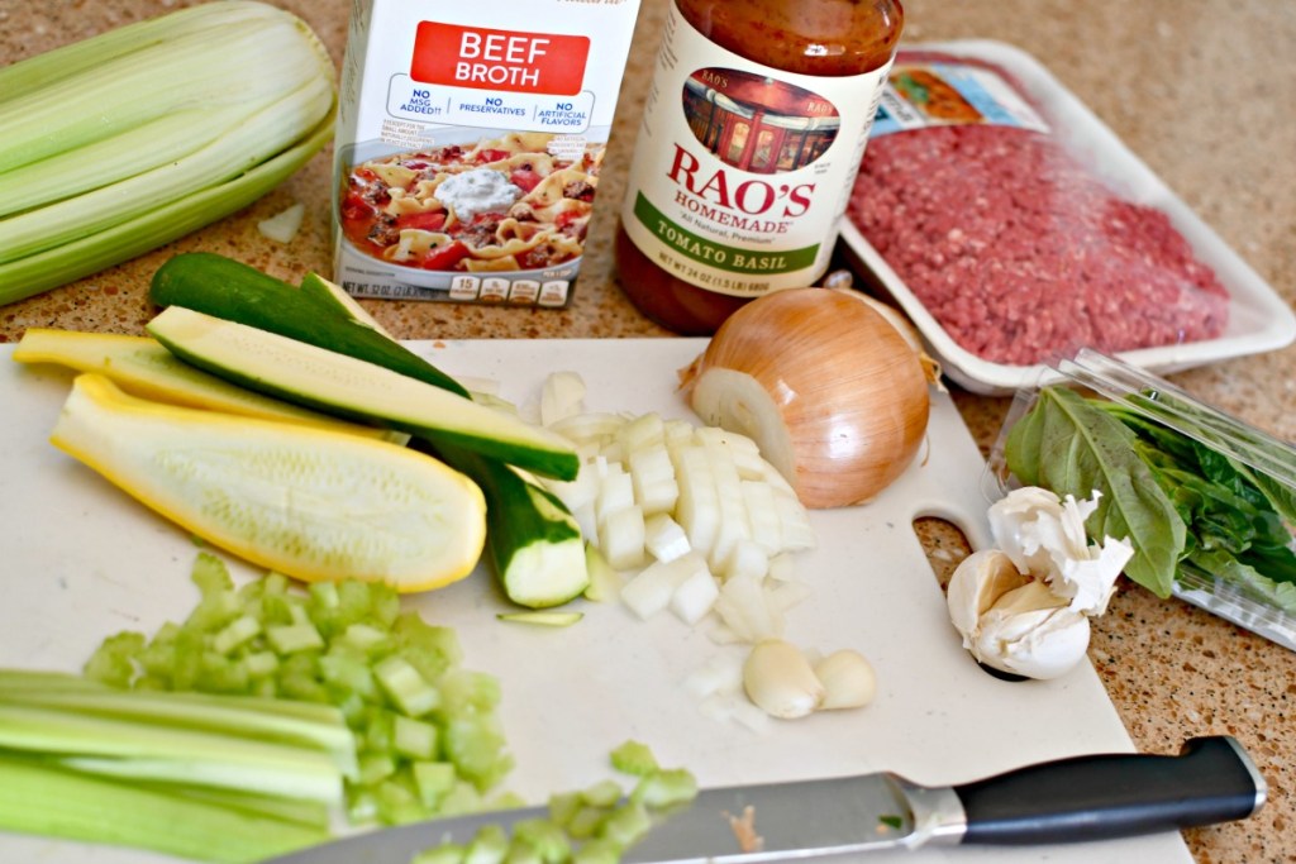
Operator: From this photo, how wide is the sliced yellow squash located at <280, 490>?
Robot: It's about 45 millimetres across.
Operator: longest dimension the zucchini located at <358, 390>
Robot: It comes to about 146 millimetres.
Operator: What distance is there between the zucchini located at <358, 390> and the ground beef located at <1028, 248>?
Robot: approx 318 millimetres
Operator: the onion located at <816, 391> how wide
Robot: I'd estimate 82 millimetres.
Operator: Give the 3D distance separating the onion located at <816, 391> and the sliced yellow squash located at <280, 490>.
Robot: It's about 192 millimetres.
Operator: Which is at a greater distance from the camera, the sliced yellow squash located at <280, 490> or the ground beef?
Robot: Farther: the ground beef
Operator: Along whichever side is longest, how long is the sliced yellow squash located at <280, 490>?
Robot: Estimated 140 millimetres.
